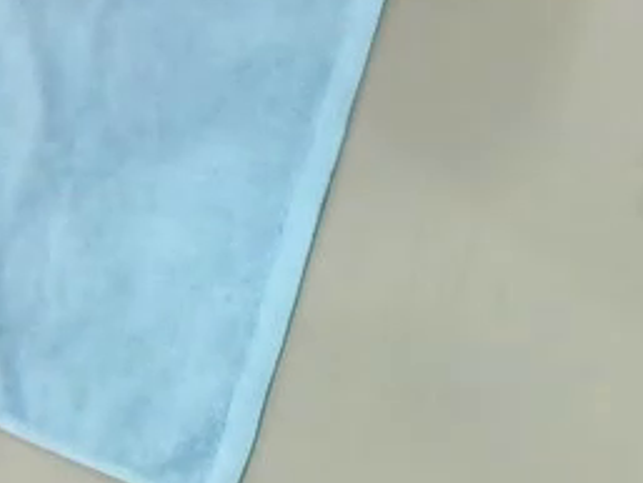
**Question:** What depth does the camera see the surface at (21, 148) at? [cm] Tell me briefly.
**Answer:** Depth: 59.5 cm.

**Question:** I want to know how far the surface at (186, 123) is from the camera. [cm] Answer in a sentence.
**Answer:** Its depth is about 55.7 cm.

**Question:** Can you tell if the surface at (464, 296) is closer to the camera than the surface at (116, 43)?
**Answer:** yes

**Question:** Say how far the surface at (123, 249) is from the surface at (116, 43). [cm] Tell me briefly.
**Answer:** 13.8 cm or so.

